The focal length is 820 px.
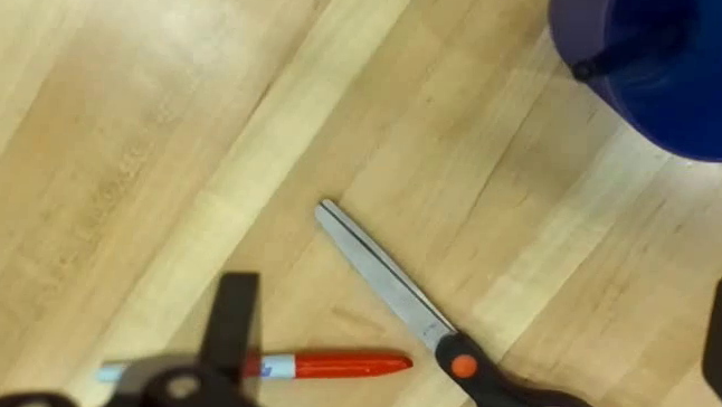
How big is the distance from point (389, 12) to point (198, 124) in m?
0.092

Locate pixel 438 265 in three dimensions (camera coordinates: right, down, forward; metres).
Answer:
(0.035, 0.028, 0.367)

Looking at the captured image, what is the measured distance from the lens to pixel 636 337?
1.250 feet

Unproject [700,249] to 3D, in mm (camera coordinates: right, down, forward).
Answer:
(151, 21, 371)

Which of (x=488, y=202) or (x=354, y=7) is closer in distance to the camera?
(x=354, y=7)

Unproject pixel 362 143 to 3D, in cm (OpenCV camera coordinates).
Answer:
(0.1, -2.5, 35.0)

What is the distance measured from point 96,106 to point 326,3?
105mm

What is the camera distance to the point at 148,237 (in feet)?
1.169

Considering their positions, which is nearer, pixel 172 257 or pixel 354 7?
pixel 354 7

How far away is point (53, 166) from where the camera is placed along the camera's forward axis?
0.346m

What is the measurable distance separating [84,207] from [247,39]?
0.333 ft

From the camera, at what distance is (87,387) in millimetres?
376

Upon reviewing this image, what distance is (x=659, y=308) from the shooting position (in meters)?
0.377

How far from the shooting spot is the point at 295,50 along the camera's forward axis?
33.9cm

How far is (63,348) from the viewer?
370 millimetres

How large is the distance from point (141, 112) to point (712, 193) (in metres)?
0.249

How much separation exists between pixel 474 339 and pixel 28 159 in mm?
212

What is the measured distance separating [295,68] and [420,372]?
5.95 inches

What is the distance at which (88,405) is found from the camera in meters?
0.378

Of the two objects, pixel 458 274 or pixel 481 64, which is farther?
pixel 458 274

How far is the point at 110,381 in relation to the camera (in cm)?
37.4
